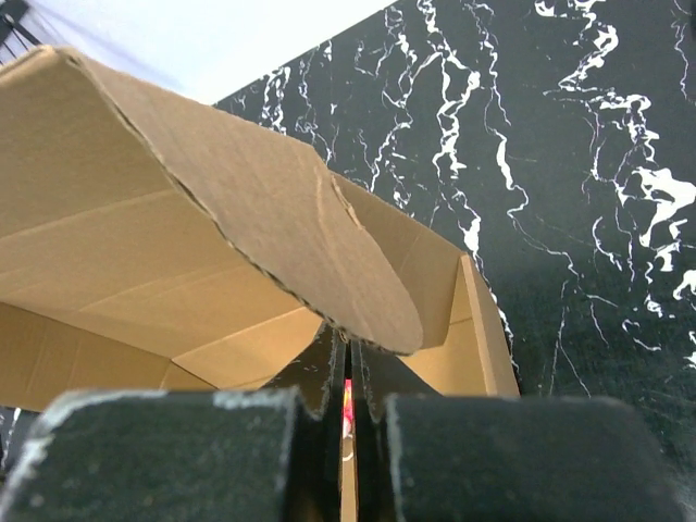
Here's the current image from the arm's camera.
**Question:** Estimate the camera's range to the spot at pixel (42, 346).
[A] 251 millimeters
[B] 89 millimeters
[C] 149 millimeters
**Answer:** A

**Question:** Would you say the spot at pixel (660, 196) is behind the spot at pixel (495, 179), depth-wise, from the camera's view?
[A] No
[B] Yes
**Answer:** A

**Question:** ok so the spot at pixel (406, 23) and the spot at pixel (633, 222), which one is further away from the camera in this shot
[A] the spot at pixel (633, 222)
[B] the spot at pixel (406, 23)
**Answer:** B

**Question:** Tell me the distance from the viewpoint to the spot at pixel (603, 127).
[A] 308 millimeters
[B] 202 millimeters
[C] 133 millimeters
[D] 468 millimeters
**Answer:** A

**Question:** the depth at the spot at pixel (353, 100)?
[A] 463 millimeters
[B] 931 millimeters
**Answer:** A

